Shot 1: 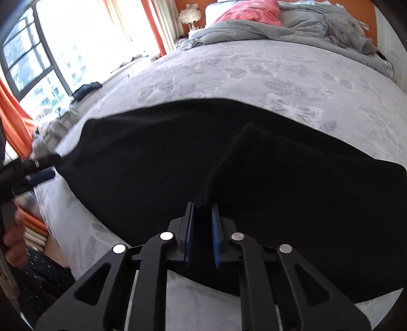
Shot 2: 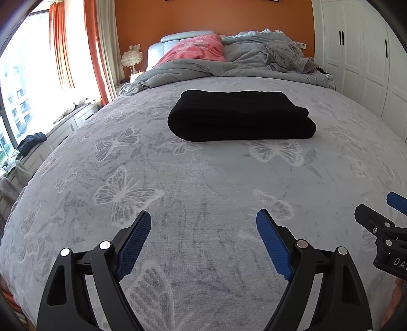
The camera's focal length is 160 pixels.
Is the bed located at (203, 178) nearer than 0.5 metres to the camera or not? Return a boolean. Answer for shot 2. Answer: True
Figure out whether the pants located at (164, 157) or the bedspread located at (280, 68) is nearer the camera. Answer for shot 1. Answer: The pants
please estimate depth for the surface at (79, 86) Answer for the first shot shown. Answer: 1.342 metres
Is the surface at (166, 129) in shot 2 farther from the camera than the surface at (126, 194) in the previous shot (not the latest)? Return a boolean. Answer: True
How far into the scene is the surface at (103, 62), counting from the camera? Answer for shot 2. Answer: 1.172 metres
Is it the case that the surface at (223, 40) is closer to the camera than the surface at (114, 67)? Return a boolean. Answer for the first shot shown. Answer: True
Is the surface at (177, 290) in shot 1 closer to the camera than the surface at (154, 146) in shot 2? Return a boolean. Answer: True
